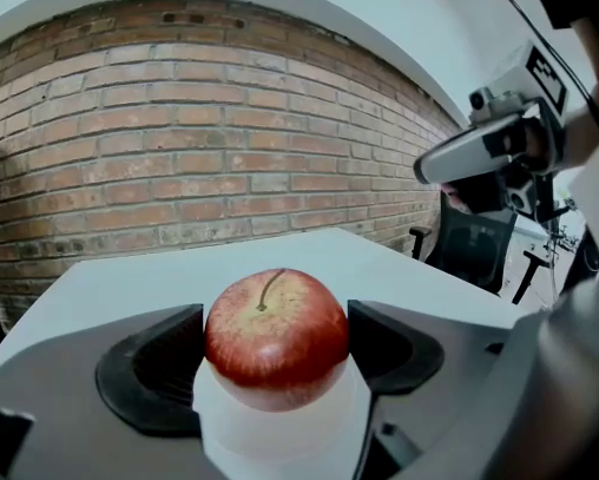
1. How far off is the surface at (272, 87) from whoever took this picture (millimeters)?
369 mm
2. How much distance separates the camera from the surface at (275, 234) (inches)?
20.1 in
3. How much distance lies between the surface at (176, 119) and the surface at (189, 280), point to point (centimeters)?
35.1 cm
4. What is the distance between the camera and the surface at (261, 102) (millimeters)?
369 mm
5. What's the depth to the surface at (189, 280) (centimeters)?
28.8 cm
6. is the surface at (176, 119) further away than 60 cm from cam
No
